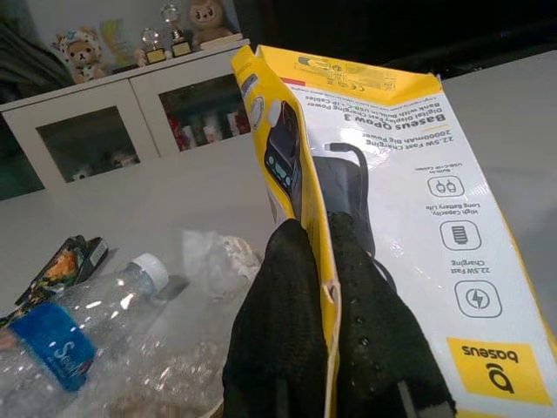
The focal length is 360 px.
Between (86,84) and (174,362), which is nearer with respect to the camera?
(174,362)

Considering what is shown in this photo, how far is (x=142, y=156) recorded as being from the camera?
1094mm

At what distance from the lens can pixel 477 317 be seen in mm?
102

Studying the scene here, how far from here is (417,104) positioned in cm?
17.6

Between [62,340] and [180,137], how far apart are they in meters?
1.010

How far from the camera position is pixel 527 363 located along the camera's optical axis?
90mm

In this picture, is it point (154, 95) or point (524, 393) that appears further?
point (154, 95)

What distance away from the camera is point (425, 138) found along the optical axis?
6.27 inches

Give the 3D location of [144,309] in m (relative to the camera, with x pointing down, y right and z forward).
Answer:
(0.068, -0.091, 0.236)

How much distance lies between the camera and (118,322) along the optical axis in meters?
0.222

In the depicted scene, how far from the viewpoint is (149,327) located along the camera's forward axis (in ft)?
0.747

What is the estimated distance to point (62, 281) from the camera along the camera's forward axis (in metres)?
0.295

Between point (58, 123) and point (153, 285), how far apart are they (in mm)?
1011

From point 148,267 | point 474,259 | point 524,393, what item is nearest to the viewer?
point 524,393

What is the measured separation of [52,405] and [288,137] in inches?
8.05

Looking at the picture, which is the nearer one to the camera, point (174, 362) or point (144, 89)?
point (174, 362)

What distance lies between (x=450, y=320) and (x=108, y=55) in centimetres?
139.9

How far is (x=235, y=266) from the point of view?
0.253 metres

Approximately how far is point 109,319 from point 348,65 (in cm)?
20.8

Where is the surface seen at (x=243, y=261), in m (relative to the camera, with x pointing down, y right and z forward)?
(0.039, -0.027, 0.261)

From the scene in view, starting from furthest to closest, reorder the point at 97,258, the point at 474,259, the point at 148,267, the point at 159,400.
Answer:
the point at 97,258, the point at 148,267, the point at 159,400, the point at 474,259

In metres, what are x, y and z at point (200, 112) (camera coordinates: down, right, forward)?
(-0.304, -0.254, 1.128)

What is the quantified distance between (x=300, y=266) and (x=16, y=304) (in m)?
0.334
